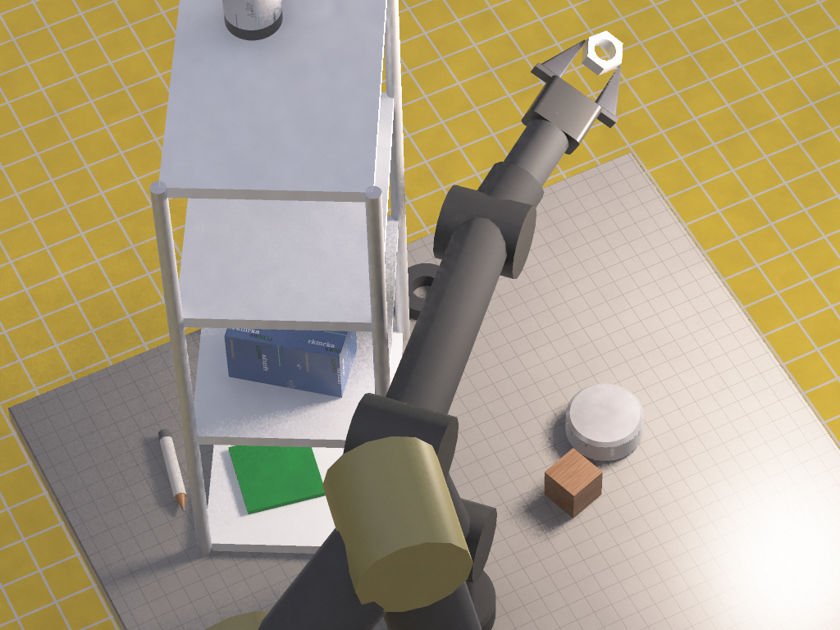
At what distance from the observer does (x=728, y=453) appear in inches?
145.25

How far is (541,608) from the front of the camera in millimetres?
3576

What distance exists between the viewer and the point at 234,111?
3173mm

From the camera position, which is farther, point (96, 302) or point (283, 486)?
point (96, 302)

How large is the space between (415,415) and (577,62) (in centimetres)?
198.7

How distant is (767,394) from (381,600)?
988 millimetres

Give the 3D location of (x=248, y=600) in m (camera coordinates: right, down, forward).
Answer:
(-0.183, 0.305, 3.588)

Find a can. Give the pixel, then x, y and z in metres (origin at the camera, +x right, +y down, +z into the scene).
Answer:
[604, 422], at (0.201, 0.117, 3.674)

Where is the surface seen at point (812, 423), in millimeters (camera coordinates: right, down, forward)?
(433, 120, 3710)

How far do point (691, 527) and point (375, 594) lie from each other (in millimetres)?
857

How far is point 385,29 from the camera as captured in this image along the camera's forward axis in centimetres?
336.6

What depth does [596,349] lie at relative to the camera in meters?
3.775

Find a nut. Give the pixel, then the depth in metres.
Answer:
(596, 62), 3.575 metres

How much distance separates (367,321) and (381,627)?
1.423 ft

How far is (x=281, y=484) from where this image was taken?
3.650 m

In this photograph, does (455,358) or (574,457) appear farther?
(574,457)

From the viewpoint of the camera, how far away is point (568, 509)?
3639mm

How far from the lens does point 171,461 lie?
368.0 cm

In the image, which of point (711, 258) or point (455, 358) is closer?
point (455, 358)
